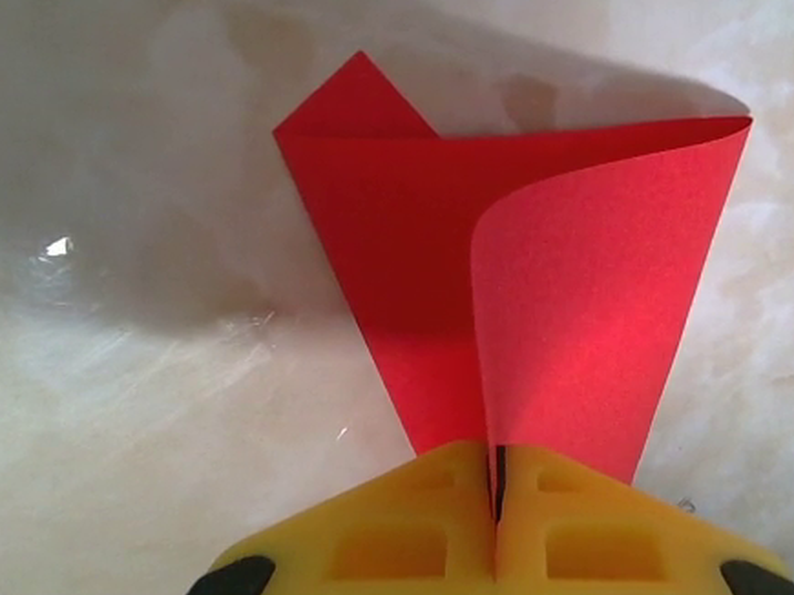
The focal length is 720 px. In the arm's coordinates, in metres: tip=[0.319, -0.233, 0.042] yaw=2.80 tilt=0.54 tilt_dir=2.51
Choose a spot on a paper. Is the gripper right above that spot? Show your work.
Paper: pixel (550, 269)
Going straight down, the gripper lands at: (415, 358)
Gap right in the image ≈ 0.024 m
Gap up in the image ≈ 0.011 m
Image right, in the arm's axes = (cos(yaw), sin(yaw)) = (cos(2.80), sin(2.80)) = (-0.942, 0.335)
Image up, in the arm's axes = (-sin(yaw), cos(yaw)) = (-0.335, -0.942)
Move = gap right × image right + gap up × image up = 0.024 × (-0.942, 0.335) + 0.011 × (-0.335, -0.942) = (-0.026, -0.002) m
Goal = tip + move = (0.319, -0.233) + (-0.026, -0.002) = (0.293, -0.235) m
Length of the move = √((-0.026)² + (-0.002)²) = 0.026 m
Lined up (within 0.02 m)? 0.026 ≥ 0.02, so no
